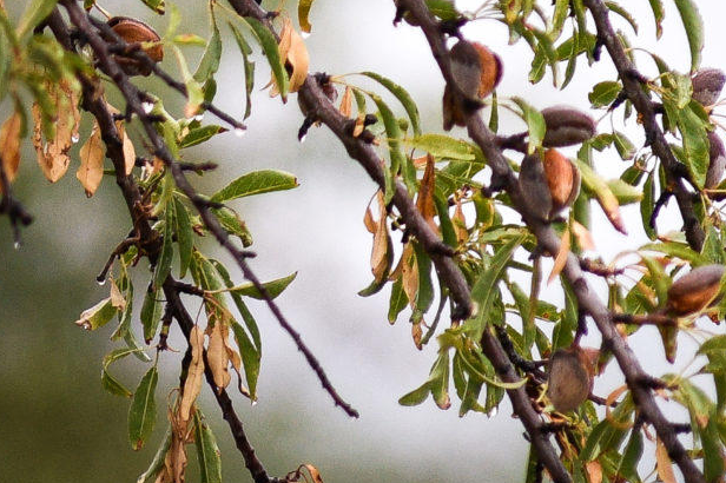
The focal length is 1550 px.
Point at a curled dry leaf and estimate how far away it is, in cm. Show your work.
Location: (192, 375)
Endpoints: (185, 422), (198, 326)
Size in pixels = √((198 − 185)² + (422 − 326)²) = 97 px
True size ≈ 4.9 cm
Depth = focal length × true size ÷ size in pixels = 1550 × 4.9 ÷ 97 = 78.3 cm
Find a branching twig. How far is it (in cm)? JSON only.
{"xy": [625, 72], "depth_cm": 85.4}
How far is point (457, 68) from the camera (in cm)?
72.1
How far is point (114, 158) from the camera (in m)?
0.82
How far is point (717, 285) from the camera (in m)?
0.72
